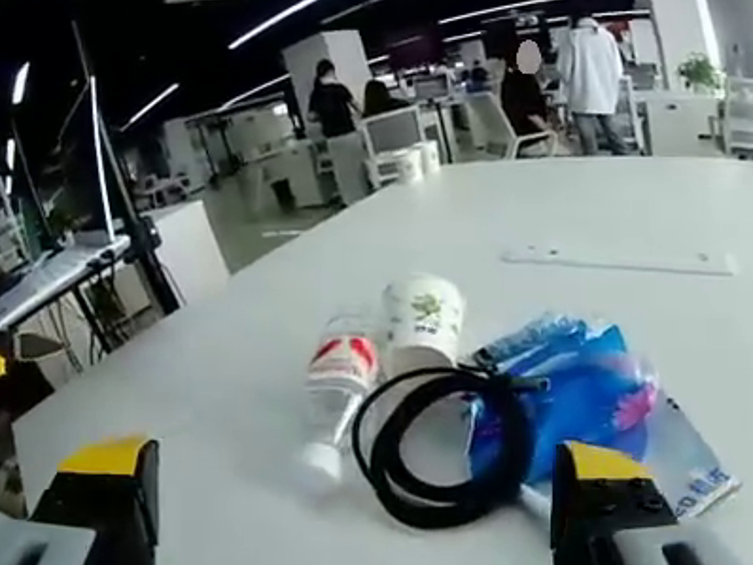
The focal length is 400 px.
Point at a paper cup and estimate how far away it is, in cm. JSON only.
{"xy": [424, 305], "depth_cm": 30.8}
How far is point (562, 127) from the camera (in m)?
2.316
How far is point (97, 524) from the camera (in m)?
0.062
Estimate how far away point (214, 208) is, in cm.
474.3
